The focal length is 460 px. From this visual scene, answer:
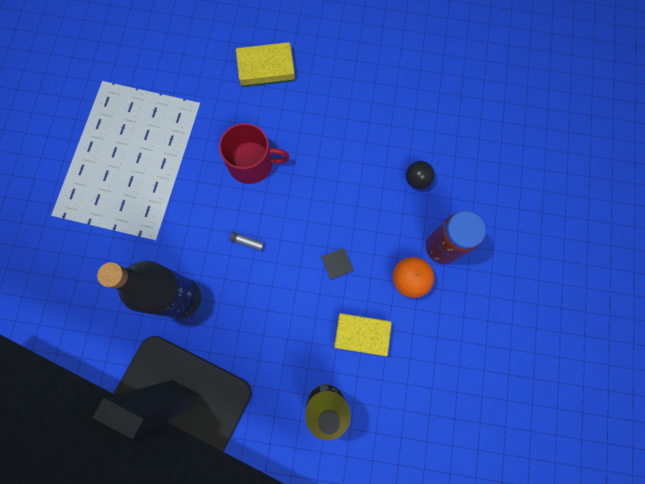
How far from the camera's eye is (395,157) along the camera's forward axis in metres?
0.916

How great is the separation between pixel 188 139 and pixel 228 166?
142 mm

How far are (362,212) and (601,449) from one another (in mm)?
598

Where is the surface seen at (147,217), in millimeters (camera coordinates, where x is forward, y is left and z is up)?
(881, 338, 48)

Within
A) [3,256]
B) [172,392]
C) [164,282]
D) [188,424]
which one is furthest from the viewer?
[3,256]

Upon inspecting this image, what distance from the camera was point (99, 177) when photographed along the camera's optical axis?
89.7cm

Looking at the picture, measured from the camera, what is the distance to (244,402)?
31.56 inches

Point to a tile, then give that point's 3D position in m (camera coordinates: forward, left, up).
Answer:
[337, 264], at (0.861, -0.028, -0.042)

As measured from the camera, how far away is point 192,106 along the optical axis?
0.933 m

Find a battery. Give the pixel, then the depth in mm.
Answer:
(247,241), 856 mm

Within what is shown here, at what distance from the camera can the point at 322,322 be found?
2.768ft

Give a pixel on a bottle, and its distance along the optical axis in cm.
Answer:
(326, 412), 62.5 cm

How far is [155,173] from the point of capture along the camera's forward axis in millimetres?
901

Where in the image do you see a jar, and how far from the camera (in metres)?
[455,237], 0.729 metres

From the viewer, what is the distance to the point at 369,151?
91.9 cm

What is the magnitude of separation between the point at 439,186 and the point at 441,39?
0.334m

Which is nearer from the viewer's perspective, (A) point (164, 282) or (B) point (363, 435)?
(A) point (164, 282)

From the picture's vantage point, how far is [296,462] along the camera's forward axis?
0.791 m

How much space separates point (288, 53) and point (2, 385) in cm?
74.6

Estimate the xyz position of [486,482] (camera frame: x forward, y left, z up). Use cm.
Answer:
(78.9, -28.4, -41.7)
